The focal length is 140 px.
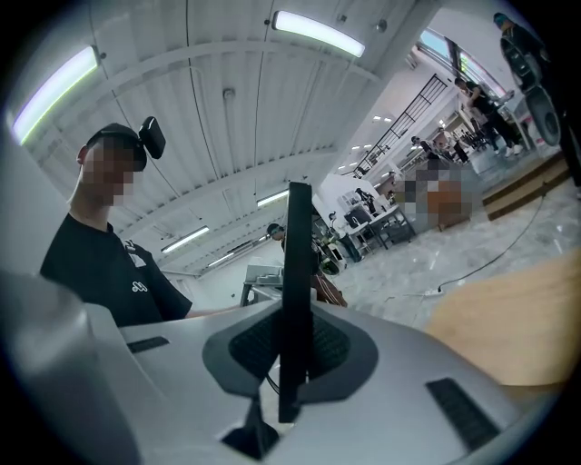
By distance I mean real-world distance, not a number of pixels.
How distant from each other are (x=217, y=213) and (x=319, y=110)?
2.882m

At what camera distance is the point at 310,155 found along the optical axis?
2717mm

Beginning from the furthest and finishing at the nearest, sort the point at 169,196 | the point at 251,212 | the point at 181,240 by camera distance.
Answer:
the point at 251,212 > the point at 181,240 > the point at 169,196

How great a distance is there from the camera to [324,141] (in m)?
2.653

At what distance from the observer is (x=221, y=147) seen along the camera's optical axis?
157.0cm

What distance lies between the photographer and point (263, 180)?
2.807m

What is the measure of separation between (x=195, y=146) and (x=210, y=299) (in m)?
4.386

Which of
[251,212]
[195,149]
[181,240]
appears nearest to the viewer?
[195,149]

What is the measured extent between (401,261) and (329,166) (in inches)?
113.12

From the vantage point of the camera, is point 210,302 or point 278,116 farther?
point 210,302

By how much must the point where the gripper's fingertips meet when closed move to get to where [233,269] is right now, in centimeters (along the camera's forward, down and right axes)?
(419.7, 117.2, -201.5)

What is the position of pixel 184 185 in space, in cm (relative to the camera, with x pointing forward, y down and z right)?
(170.5, -71.9, -166.6)

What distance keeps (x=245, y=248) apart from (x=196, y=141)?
3.684m

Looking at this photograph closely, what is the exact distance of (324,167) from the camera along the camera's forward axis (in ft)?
11.596

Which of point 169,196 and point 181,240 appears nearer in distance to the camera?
point 169,196

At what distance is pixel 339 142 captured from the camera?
9.261 ft

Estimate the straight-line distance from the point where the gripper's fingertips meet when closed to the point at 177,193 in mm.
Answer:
2531

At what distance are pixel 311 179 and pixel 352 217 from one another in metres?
1.660

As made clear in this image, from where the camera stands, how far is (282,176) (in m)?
3.074

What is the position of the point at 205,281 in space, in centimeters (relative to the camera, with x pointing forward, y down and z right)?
(399.5, 162.0, -296.4)

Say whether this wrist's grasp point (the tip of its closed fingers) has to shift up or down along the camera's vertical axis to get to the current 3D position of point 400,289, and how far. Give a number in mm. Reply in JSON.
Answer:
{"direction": "down", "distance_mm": 633}

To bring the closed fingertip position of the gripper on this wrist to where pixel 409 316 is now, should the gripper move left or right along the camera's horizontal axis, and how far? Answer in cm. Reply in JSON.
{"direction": "right", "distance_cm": 105.4}

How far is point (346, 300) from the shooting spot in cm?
201.1

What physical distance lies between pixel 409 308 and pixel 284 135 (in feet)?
9.384

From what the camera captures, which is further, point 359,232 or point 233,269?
point 233,269

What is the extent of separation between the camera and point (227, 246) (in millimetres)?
4313

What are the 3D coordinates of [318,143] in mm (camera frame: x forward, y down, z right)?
(2637, -1922, 522)
